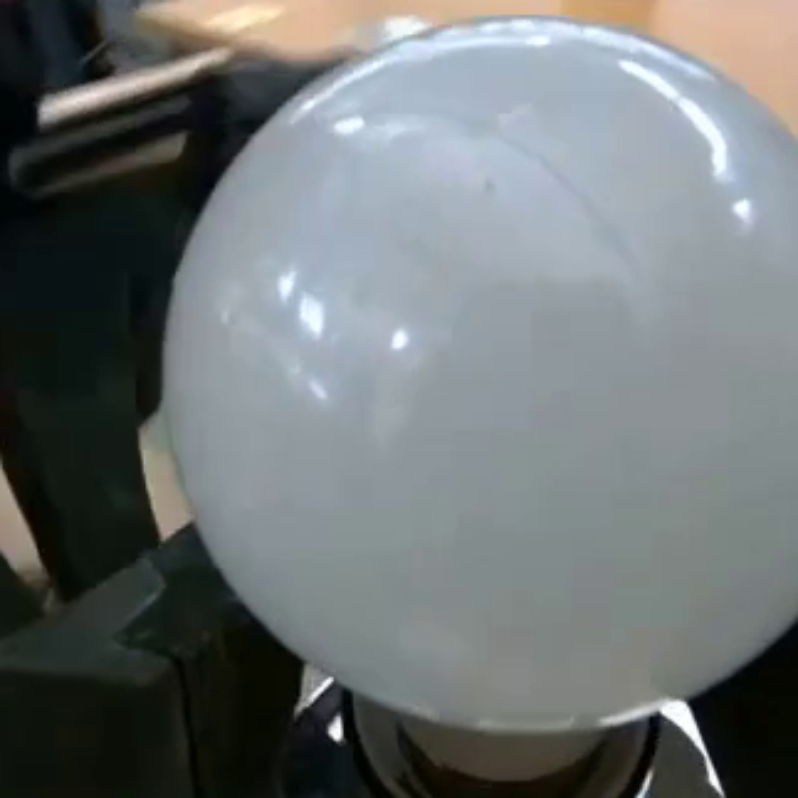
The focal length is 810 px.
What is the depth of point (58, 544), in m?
0.10
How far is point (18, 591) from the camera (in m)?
0.10
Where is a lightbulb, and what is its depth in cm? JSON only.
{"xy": [525, 339], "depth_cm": 5.7}
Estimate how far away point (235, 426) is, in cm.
6.3
